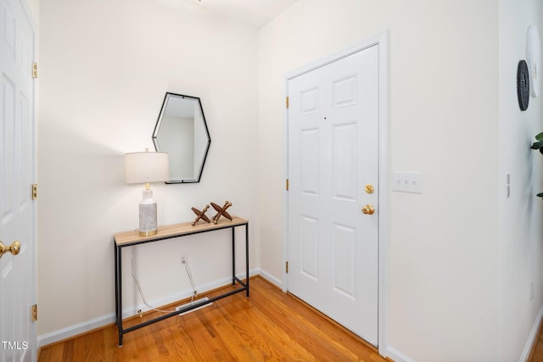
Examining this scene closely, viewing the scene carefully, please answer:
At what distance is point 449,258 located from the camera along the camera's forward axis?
1.41 m

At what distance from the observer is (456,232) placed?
1.38 m

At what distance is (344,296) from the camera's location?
6.47 ft

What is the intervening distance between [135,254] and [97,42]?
5.42ft

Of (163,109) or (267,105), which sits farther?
(267,105)

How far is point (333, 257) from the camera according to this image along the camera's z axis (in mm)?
2064

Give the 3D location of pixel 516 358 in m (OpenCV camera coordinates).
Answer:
(1.40, 1.01, 1.48)

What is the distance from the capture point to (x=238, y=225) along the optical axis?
7.80 ft

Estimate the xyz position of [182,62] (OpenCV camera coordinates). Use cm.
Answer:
(-79, -106, 233)

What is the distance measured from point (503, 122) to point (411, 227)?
2.29 ft

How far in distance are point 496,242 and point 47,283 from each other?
269 cm

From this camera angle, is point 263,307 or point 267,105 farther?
point 267,105

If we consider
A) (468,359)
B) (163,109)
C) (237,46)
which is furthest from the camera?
(237,46)

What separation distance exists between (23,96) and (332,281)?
2.28 meters

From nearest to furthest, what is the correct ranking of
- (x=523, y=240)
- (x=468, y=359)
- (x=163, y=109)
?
(x=468, y=359) → (x=523, y=240) → (x=163, y=109)

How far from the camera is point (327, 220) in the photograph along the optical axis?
82.8 inches

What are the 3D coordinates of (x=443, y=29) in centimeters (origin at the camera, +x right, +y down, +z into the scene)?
(92, -81, 140)

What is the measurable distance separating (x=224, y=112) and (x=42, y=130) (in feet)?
4.62

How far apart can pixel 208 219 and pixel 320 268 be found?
1049 mm

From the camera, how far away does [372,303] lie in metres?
1.78

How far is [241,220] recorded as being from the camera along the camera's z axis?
2.46m

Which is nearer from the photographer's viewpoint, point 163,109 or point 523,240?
point 523,240

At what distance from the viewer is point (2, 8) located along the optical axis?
103 centimetres
